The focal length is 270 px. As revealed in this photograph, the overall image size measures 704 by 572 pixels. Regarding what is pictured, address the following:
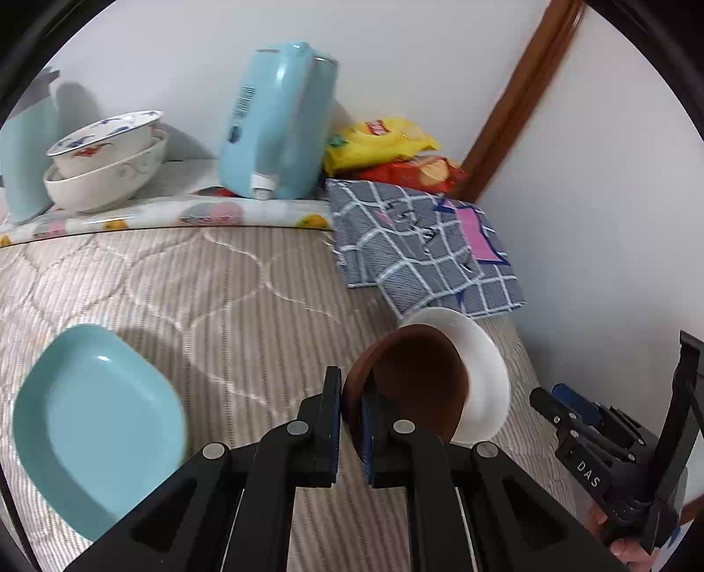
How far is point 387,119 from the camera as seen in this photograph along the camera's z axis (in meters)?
0.361

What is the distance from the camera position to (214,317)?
0.718 feet

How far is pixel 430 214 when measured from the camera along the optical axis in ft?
1.058

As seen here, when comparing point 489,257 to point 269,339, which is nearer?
point 269,339

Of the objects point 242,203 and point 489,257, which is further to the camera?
point 489,257

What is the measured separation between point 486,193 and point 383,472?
619 mm

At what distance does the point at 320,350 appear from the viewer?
9.26 inches

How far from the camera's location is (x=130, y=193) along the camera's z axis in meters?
0.231

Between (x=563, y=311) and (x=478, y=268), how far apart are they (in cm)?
21.6

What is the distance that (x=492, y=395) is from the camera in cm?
20.9

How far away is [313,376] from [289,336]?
0.139 ft

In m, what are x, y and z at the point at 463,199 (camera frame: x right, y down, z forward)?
(0.274, -0.250, 0.560)

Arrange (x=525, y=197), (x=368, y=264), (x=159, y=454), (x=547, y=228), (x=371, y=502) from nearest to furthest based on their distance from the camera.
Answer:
1. (x=159, y=454)
2. (x=371, y=502)
3. (x=368, y=264)
4. (x=547, y=228)
5. (x=525, y=197)

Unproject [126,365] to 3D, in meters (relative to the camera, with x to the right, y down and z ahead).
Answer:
(-0.159, 0.043, 0.143)

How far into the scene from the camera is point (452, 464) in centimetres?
6.4

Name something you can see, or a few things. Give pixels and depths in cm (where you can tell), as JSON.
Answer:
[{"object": "kettle", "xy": [277, 123], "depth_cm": 19.6}, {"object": "teal plate", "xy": [97, 422]}]

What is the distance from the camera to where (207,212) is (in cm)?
25.7

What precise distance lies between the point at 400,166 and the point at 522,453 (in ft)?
1.355
